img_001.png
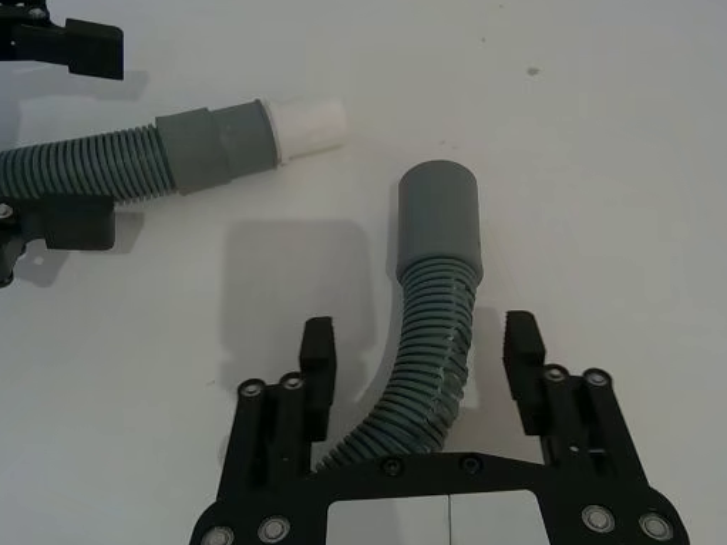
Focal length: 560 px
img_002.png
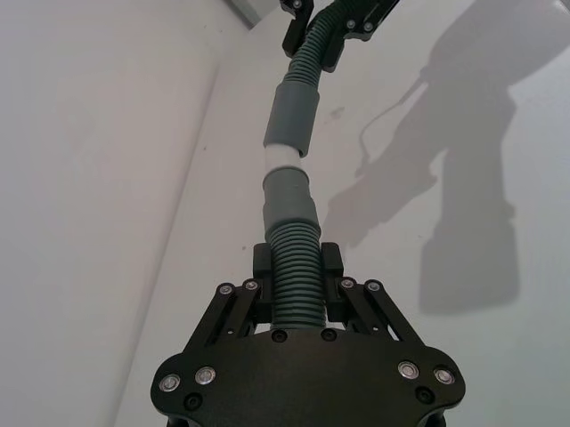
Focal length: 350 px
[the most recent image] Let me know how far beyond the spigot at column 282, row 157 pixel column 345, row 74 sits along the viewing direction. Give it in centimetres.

about 28.3 centimeters

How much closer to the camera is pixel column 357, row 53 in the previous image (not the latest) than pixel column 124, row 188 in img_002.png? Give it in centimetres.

35.4 centimeters

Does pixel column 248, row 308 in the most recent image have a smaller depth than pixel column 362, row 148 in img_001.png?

yes

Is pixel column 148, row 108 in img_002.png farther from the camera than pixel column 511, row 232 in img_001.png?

yes

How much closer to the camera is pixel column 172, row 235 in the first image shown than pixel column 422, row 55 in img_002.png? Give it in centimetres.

21.1 centimeters

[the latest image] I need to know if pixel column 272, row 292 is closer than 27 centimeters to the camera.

yes

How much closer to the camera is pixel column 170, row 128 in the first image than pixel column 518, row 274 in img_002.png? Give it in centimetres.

3.6 centimeters

